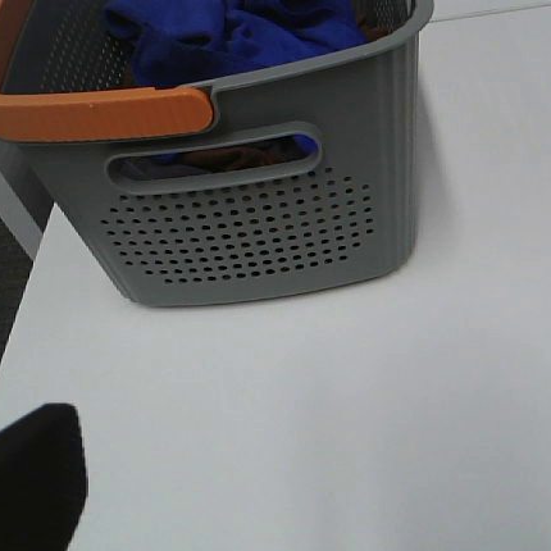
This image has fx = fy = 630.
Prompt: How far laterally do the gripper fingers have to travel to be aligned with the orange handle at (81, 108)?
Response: 12.2 centimetres to the left

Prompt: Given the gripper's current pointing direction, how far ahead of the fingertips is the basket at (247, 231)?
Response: 28.5 centimetres

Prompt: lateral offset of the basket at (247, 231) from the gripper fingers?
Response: 5.0 centimetres to the left

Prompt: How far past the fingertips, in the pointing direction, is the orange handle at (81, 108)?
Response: 22.6 centimetres

